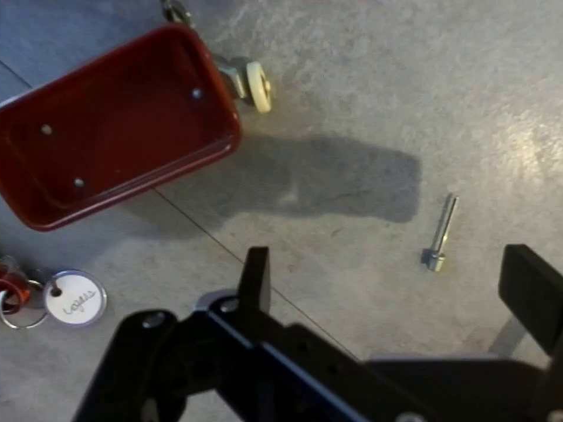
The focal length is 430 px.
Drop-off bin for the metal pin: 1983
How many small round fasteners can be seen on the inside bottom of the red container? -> Three
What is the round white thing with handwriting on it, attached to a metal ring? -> A key tag
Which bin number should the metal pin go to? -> The metal pin should go to bin 1983.
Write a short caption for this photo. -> Red container and metal pin on a grey floor
For this image, determine the depth of the pale wheel located at (258, 87). [inches] Digits only. -> 6.9
